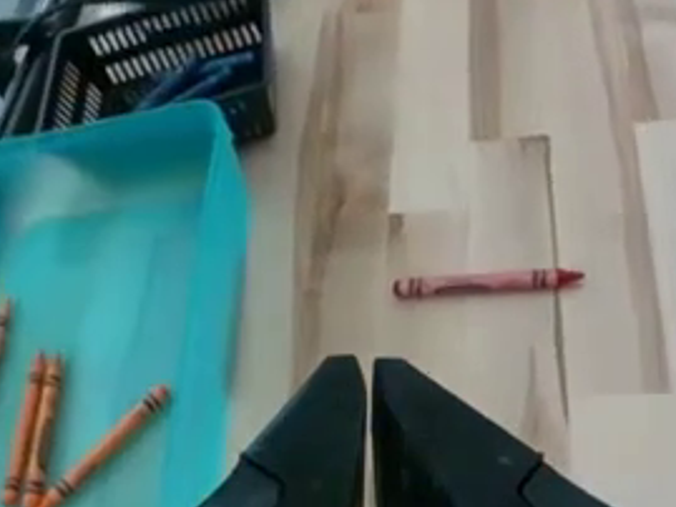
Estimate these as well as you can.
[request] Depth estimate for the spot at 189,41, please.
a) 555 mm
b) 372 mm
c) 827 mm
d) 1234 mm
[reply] a) 555 mm
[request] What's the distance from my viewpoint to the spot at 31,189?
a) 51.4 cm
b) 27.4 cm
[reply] a) 51.4 cm
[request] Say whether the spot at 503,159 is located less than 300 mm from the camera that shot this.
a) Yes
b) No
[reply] b) No
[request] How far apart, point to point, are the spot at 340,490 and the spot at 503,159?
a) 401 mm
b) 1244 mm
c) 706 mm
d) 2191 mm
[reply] a) 401 mm
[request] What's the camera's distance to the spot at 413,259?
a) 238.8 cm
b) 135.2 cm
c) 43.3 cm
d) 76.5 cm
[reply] c) 43.3 cm
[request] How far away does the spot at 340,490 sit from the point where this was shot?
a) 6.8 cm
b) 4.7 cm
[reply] a) 6.8 cm
